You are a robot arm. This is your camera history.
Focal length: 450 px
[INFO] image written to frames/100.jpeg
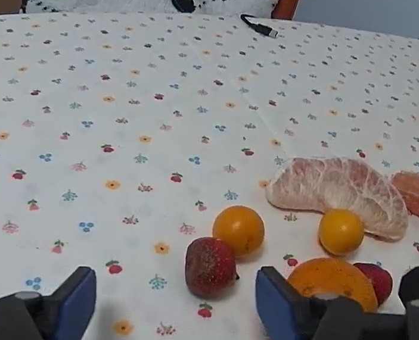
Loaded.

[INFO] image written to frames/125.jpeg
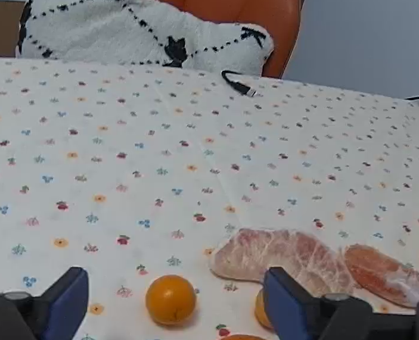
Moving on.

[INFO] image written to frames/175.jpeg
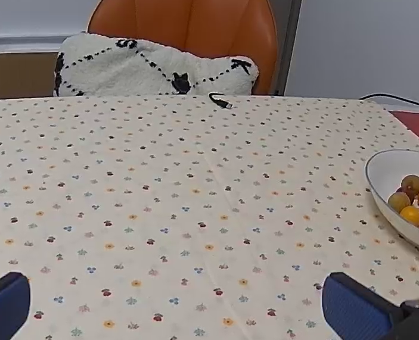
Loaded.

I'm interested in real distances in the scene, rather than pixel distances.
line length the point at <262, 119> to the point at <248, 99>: 7.3 cm
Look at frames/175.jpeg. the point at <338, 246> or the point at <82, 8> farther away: The point at <82, 8>
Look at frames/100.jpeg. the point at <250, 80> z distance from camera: 36.5 cm
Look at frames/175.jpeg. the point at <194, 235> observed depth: 40.5 cm
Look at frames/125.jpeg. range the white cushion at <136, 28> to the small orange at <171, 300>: 64.8 cm
